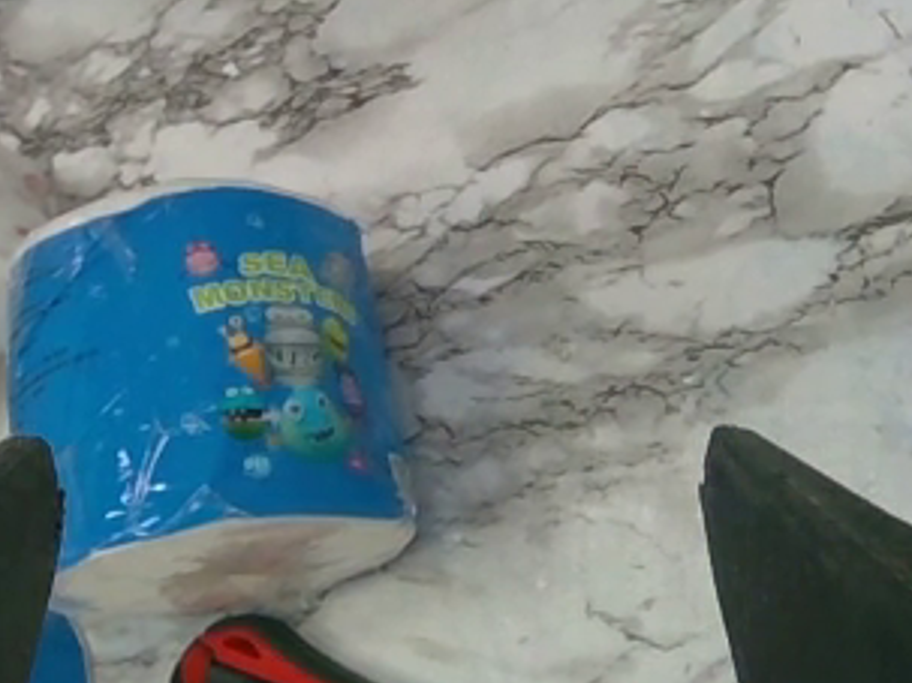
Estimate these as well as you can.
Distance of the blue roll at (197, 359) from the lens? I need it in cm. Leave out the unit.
31.0

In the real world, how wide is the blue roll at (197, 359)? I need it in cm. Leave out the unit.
10.5

